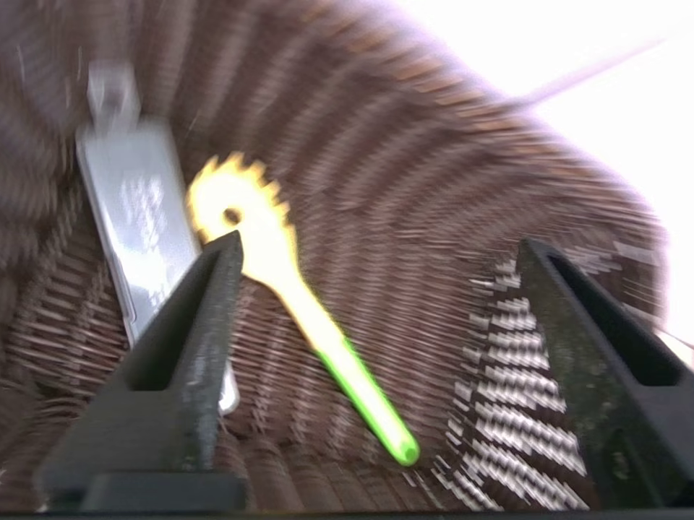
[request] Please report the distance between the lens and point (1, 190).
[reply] Approx. 17.0 cm.
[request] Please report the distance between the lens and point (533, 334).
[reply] Approx. 25.2 cm.
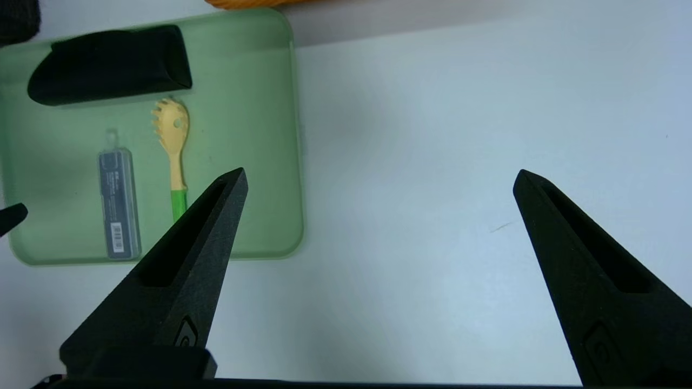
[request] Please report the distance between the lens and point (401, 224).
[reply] Approx. 36.5 cm.
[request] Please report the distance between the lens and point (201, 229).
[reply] Approx. 8.9 cm.
